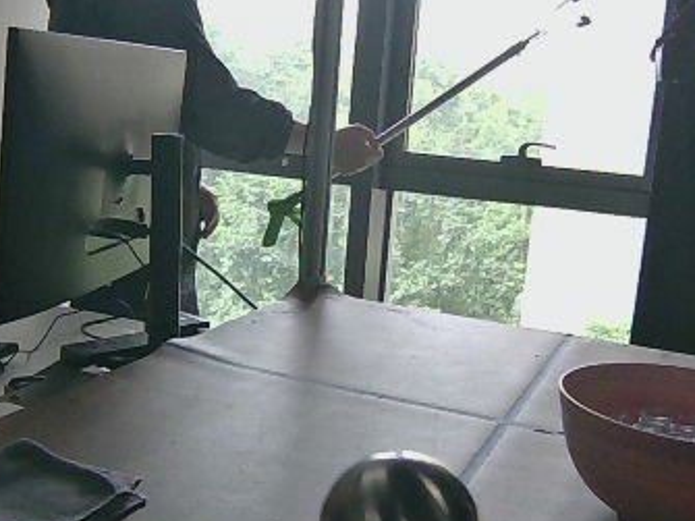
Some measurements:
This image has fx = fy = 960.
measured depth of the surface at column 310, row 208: 1.43 m.
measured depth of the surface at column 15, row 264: 1.06 m.
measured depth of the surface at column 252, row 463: 0.81 m.
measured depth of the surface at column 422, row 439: 0.89 m.
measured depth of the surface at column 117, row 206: 1.27 m.
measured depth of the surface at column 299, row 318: 1.30 m.
